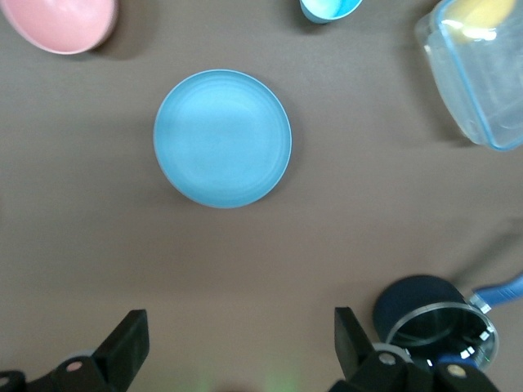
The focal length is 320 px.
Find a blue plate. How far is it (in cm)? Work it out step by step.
Location: (222, 126)
Edges: (173, 89), (272, 188)
Size in the image = √((272 - 173)² + (188 - 89)²) = 140 px
Physical size ≈ 20.2 cm
Distance = focal length · physical size / size in the image = 320 · 20.2 / 140 = 46.2 cm
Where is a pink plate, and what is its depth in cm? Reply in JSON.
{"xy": [59, 26], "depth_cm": 41.9}
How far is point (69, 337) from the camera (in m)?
0.599
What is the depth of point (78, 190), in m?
0.506
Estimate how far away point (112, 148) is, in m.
0.482
